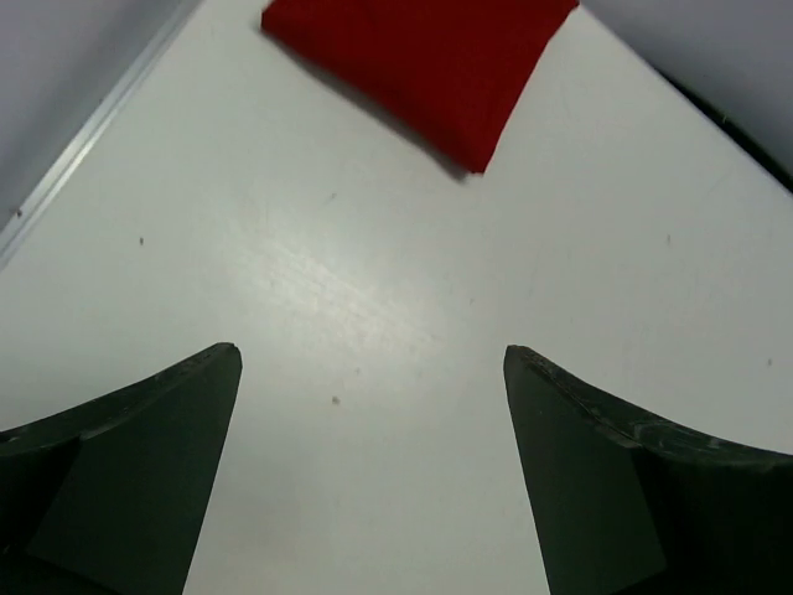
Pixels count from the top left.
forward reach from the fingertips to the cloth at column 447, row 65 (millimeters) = 361
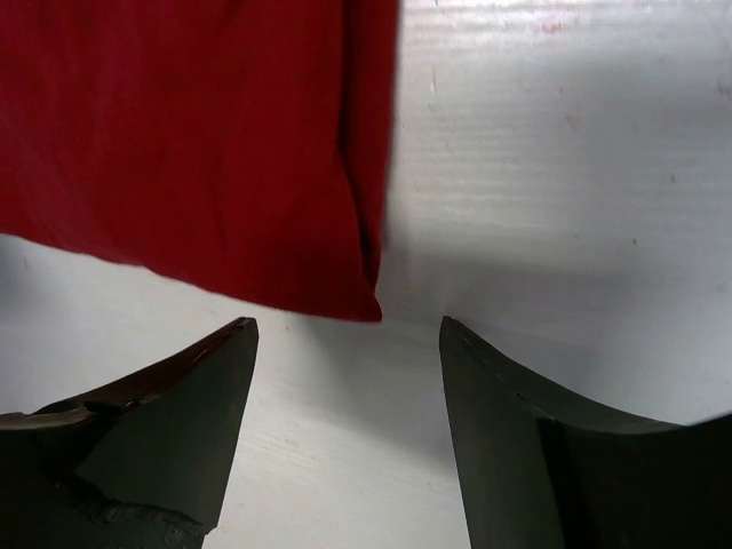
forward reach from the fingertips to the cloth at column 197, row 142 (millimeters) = 38
